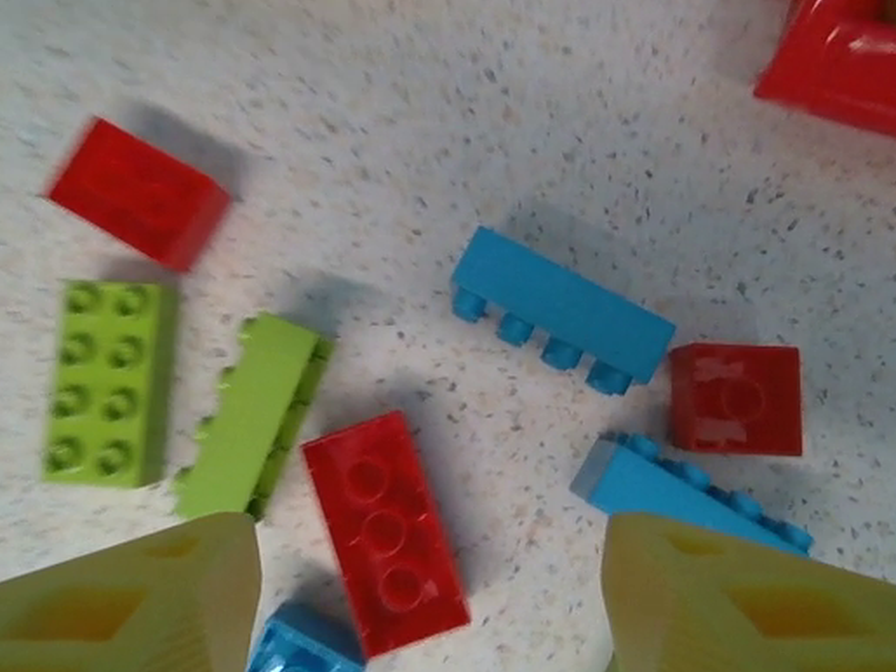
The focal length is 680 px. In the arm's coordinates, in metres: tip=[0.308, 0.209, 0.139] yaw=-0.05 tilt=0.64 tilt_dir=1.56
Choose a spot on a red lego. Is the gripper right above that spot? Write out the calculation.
Red lego: pixel (383, 535)
Going straight down, the gripper lands at: (443, 471)
Gap right in the picture ≈ -0.017 m
Gap up in the picture ≈ -0.016 m
Picture right, in the arm's axes = (cos(yaw), sin(yaw)) = (cos(-0.05), sin(-0.05)) = (0.999, -0.050)
Picture up, in the arm's axes = (-sin(yaw), cos(yaw)) = (0.050, 0.999)
Move = gap right * picture right + gap up * picture up = -0.017 * (0.999, -0.050) + (-0.016) * (0.050, 0.999) = (-0.018, -0.015) m
New position = tip + move = (0.308, 0.209) + (-0.018, -0.015) = (0.290, 0.194) m
Distance to move = sqrt((-0.018)^2 + (-0.015)^2) = 0.023 m
Lined up (within 0.02 m)? 0.023 >= 0.02, so no
